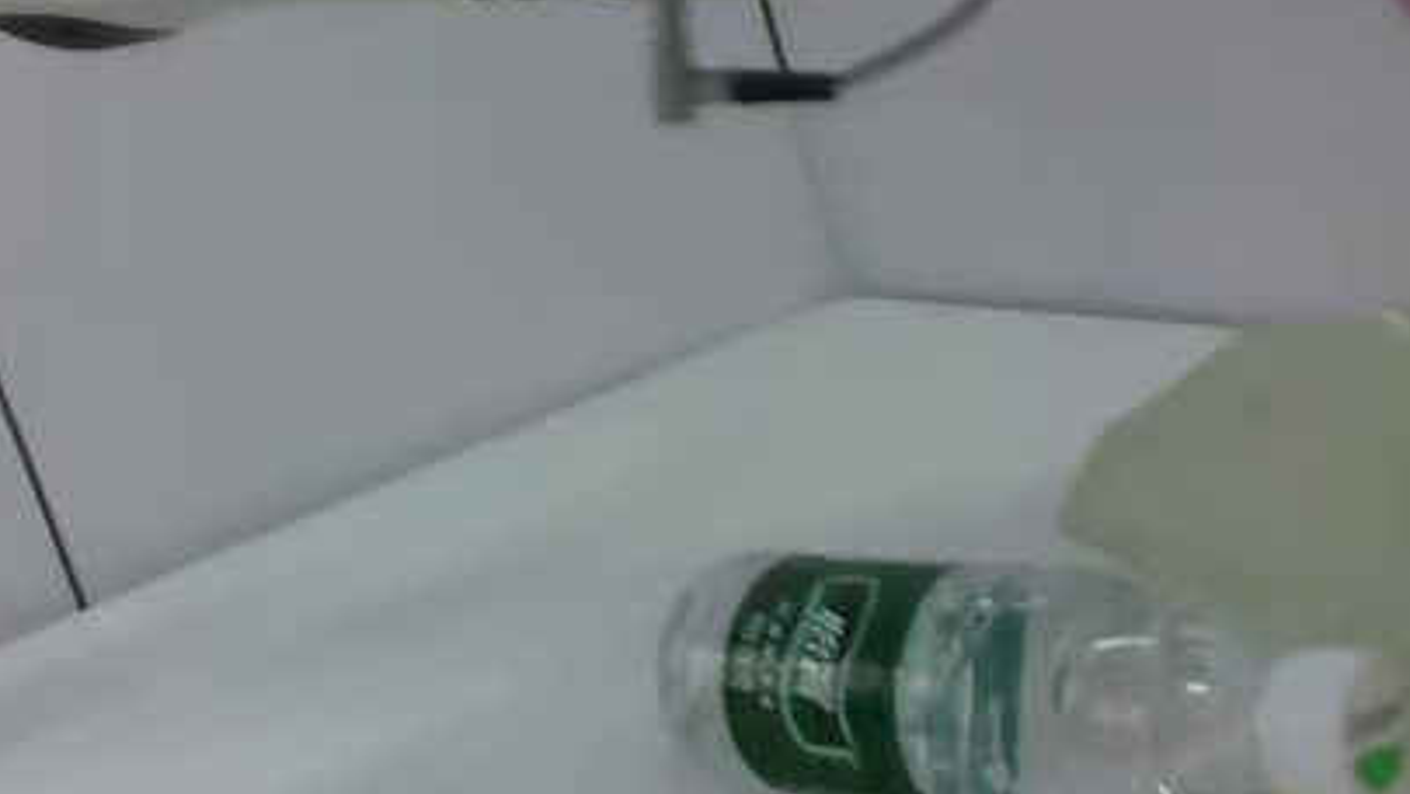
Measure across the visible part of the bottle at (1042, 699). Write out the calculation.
True span ≈ 18.1 cm
Edges: (658, 657), (1406, 740)
Apparent span = √((1406 − 658)² + (740 − 657)²) = 753 px
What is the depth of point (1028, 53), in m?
0.863
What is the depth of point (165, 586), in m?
0.920
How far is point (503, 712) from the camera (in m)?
0.661
